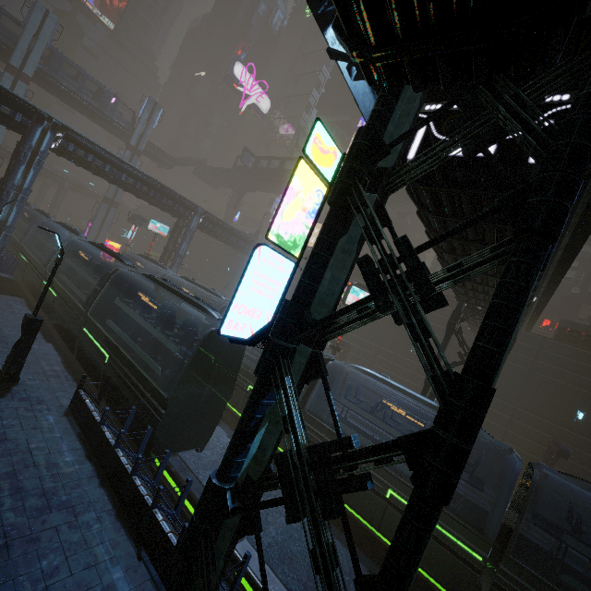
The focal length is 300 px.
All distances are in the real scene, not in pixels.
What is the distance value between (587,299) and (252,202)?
203 feet

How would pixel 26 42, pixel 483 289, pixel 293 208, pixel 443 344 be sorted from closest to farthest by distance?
1. pixel 293 208
2. pixel 483 289
3. pixel 443 344
4. pixel 26 42

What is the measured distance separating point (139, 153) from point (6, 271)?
105ft

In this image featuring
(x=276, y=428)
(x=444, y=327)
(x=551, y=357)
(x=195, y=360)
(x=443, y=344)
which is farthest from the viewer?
(x=444, y=327)

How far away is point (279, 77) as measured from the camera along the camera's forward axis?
78.1 meters

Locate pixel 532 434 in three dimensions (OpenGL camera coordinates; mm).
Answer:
(18173, -10663, -22672)

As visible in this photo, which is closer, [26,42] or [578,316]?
[578,316]

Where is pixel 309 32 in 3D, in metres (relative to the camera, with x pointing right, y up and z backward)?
(3.66, 67.24, -75.62)

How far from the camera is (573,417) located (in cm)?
2183

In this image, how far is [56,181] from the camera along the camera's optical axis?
61.3 m

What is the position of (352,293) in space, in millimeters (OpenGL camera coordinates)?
(3784, 154, -19688)

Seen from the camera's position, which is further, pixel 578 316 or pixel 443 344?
pixel 578 316

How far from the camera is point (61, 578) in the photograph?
18.8 feet

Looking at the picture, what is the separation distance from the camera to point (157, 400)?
991 centimetres

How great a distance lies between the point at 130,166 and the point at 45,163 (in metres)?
64.5

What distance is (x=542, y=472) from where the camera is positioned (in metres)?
21.6

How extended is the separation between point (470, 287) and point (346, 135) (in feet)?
181

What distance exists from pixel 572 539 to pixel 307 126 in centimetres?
7960

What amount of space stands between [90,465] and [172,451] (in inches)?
96.0

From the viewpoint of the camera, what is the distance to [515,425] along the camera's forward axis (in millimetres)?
23328

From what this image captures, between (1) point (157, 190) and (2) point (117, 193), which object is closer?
(1) point (157, 190)

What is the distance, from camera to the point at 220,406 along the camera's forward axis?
451 inches

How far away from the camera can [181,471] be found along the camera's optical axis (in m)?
10.4
